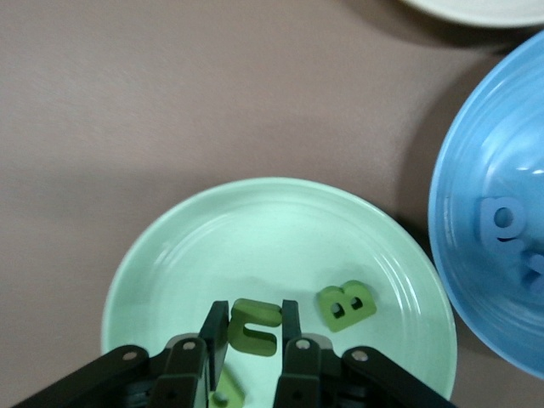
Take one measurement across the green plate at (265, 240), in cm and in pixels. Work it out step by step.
Actual size ≈ 17.2 cm
Edges: (126, 256), (446, 298)
Size in the image = √((446 - 126)² + (298 - 256)²) = 323 px
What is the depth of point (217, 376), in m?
0.130
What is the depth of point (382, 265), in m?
0.189
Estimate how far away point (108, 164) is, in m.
0.205
